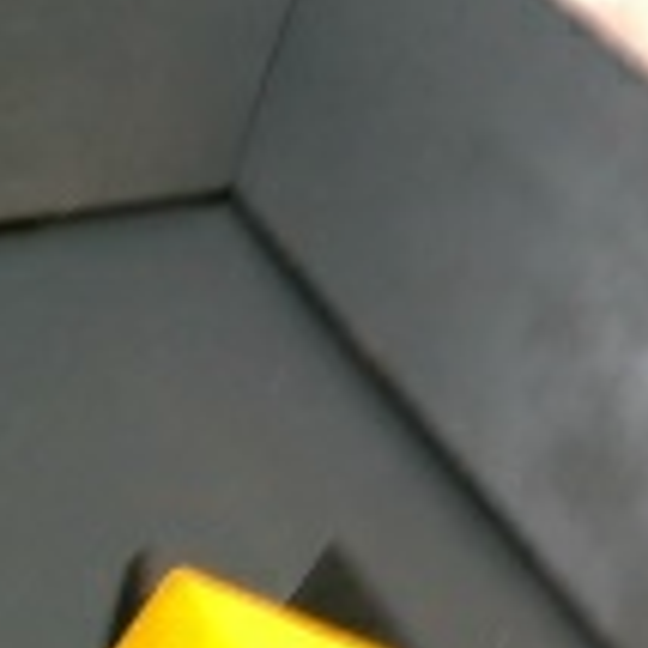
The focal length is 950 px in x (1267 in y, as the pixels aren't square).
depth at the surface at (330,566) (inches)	14.1
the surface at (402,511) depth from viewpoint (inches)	17.6
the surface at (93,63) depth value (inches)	19.5
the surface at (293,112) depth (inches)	22.3
